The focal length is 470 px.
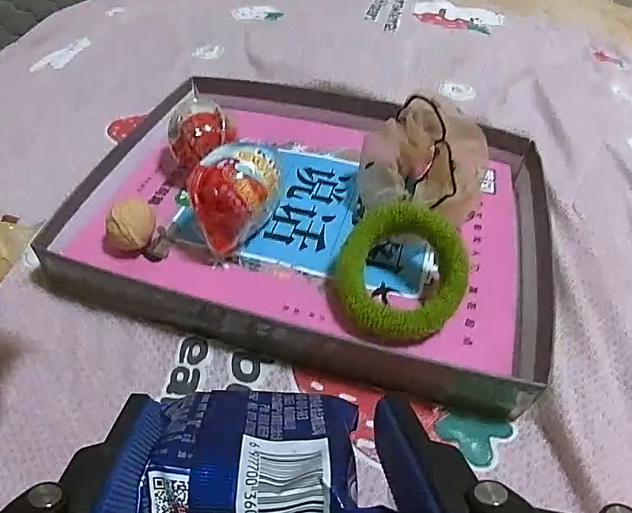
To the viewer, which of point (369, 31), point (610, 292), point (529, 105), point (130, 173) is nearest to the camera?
point (610, 292)

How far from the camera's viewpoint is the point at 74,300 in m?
0.262

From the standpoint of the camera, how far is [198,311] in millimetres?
236

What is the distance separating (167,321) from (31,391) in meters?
0.088

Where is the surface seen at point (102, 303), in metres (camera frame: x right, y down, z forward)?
(-0.129, 0.028, 0.261)

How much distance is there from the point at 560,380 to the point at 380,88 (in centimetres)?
30.8

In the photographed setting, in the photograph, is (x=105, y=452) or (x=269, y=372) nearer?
(x=105, y=452)

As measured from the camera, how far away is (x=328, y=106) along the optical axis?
0.385 m

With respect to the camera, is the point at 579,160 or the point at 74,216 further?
the point at 579,160

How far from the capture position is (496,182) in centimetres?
34.7

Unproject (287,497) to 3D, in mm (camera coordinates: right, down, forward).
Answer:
(-5, 53, 93)

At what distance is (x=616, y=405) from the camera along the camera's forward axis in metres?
0.216

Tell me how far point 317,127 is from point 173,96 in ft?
0.419

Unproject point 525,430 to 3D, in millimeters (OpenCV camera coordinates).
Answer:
(112, 89, 216)

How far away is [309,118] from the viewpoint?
395 mm

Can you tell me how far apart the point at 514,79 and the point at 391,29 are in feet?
0.599

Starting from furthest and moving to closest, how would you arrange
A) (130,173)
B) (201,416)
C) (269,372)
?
1. (130,173)
2. (269,372)
3. (201,416)

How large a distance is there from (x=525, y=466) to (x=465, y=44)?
1.680ft

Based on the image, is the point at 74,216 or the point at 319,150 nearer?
the point at 74,216

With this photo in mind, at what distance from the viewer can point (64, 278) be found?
0.848 feet

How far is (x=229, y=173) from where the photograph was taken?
263 millimetres

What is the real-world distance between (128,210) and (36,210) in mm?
102

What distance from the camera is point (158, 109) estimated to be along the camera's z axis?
1.187ft
